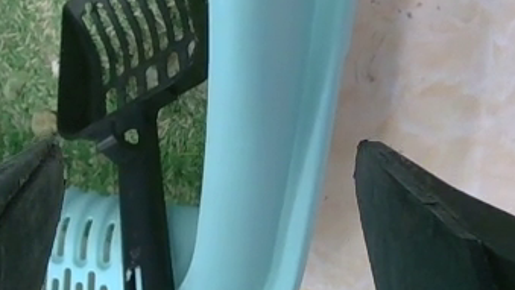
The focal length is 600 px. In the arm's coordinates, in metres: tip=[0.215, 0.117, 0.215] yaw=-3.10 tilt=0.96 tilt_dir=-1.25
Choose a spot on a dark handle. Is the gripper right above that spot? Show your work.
Dark handle: pixel (148, 269)
Going straight down, the gripper lands at: (311, 124)
Error right in the picture ≈ -0.065 m
Error up in the picture ≈ -0.062 m
Picture right, in the arm's axes = (cos(yaw), sin(yaw)) = (cos(-3.10), sin(-3.10)) = (-0.999, -0.042)
Picture up, in the arm's axes = (-sin(yaw), cos(yaw)) = (0.042, -0.999)
Move = error right × picture right + error up × picture up = -0.065 × (-0.999, -0.042) + (-0.062) × (0.042, -0.999) = (0.062, 0.065) m
New position = tip + move = (0.215, 0.117) + (0.062, 0.065) = (0.277, 0.182) m
Distance to move = √(0.062² + 0.065²) = 0.090 m
Lined up (within 0.02 m)? 0.090 ≥ 0.02, so no
